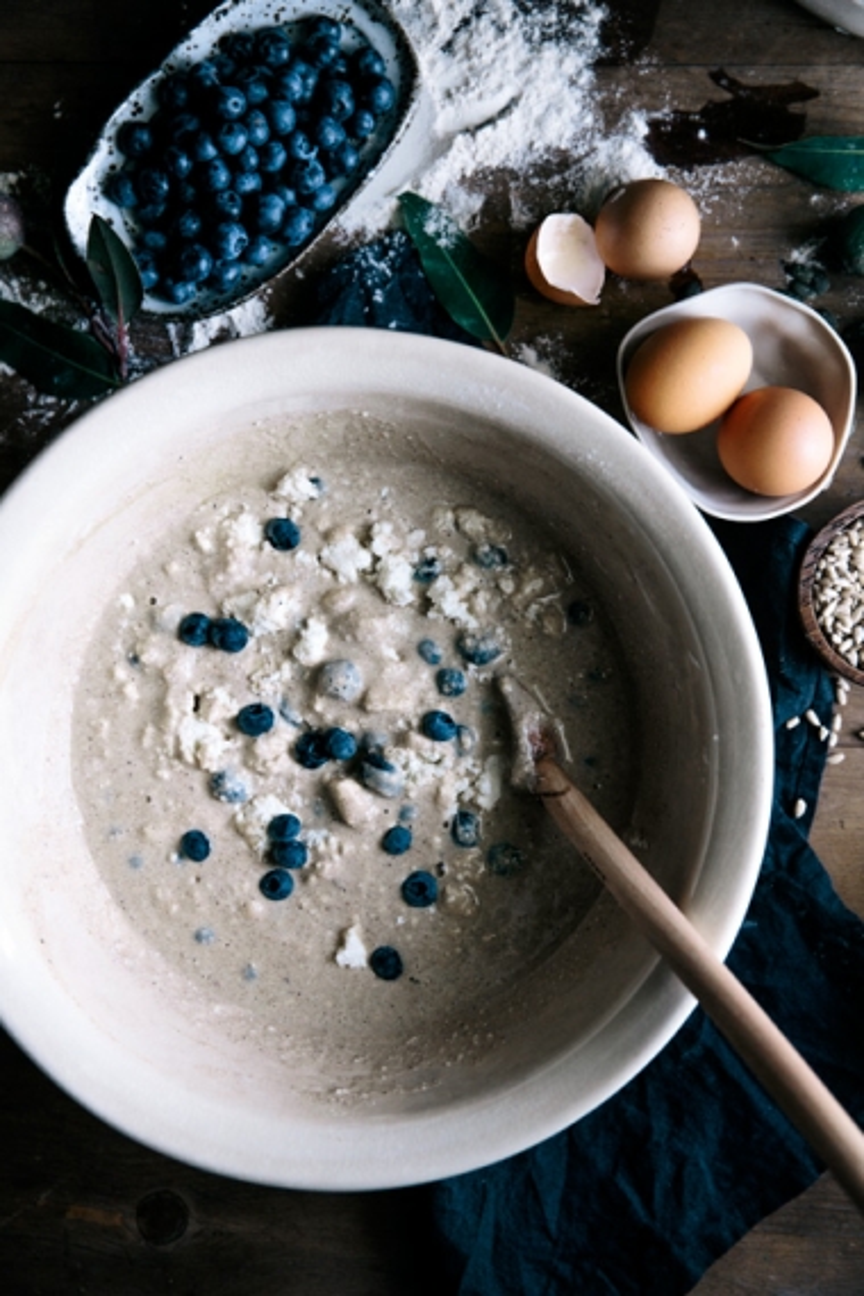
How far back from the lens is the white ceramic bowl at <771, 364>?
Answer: 778 millimeters
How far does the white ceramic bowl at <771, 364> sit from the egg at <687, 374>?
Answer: 64 millimeters
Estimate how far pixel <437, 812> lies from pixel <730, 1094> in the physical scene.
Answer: 185 millimeters
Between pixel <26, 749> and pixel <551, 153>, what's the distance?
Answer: 348 millimeters
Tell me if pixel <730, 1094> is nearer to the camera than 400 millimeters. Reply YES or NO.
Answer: NO
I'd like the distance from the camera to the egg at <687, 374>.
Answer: 734 millimeters
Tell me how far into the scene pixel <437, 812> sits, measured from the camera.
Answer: 745 millimeters
